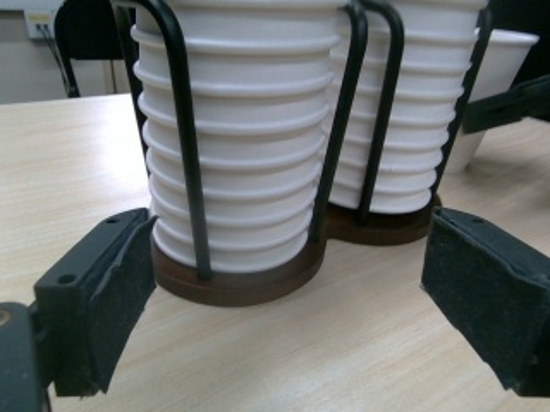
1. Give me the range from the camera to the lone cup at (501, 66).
Approximately 29.1 cm.
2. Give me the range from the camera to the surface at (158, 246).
Approximately 19.0 cm.
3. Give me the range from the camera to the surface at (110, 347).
Approximately 7.3 cm.
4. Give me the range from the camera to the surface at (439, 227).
Approximately 9.3 cm.
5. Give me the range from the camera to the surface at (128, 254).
Approximately 8.1 cm.
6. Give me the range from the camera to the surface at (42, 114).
Approximately 39.1 cm.
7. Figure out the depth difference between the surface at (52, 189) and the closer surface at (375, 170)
Approximately 4.6 cm.
